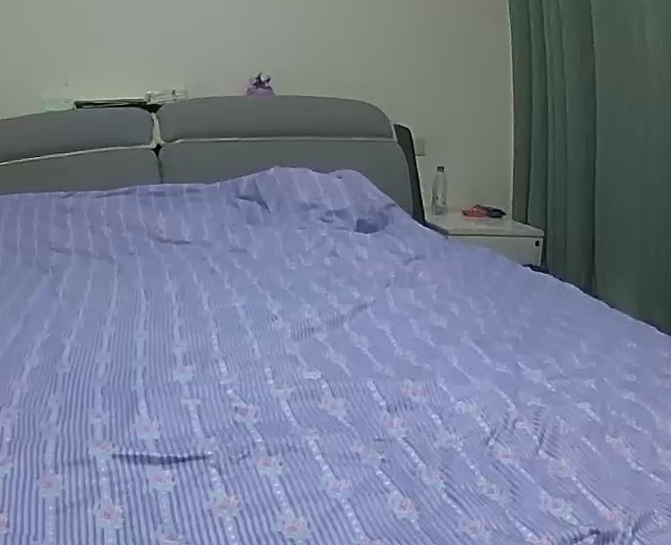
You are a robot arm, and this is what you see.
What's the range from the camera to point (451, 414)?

0.66 m

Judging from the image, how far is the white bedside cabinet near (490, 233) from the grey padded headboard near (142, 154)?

1.38 m

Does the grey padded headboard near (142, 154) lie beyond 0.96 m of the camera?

yes

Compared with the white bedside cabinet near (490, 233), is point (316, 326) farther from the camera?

no

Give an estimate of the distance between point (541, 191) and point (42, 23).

2.06 m

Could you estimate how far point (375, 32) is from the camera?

2.38 m

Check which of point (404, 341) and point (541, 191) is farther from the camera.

point (541, 191)

